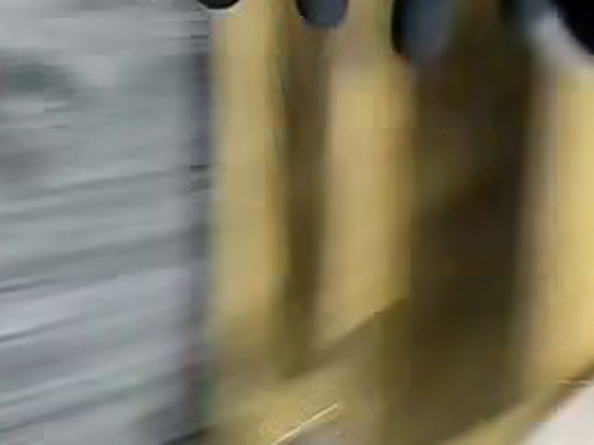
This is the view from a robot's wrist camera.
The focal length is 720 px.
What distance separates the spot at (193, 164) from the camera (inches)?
The spot at (193, 164) sits about 30.2in away.
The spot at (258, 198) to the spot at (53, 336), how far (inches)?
They're about 9.0in apart.
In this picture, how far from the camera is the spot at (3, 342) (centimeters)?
Roughly 71.0cm from the viewpoint.
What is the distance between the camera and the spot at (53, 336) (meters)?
It's roughly 0.731m from the lens.
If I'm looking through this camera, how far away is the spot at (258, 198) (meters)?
Looks like 0.672m.
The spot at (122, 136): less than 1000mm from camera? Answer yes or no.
yes
